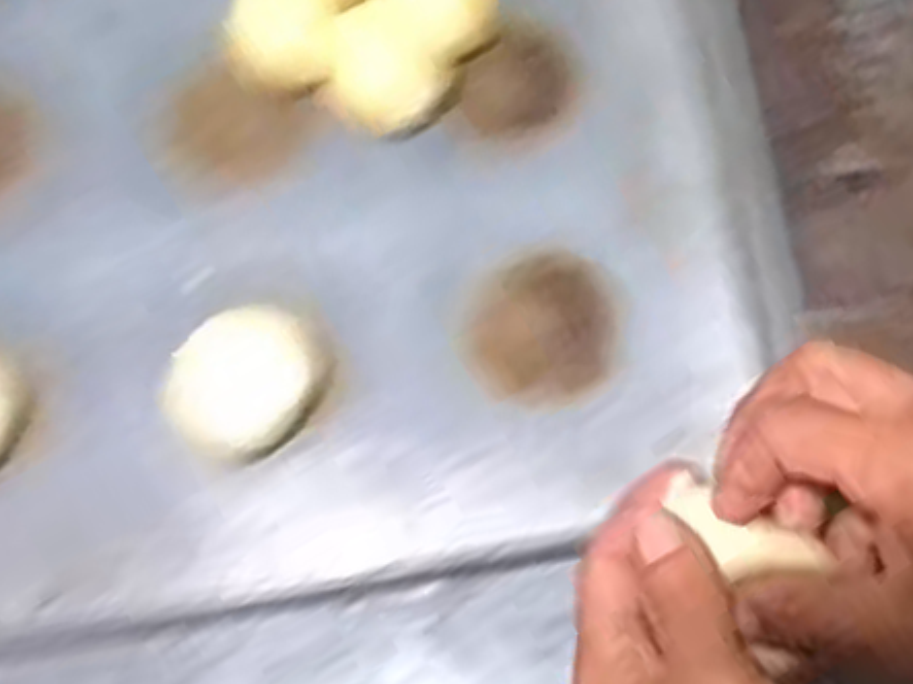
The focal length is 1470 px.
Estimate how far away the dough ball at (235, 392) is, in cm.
62.8
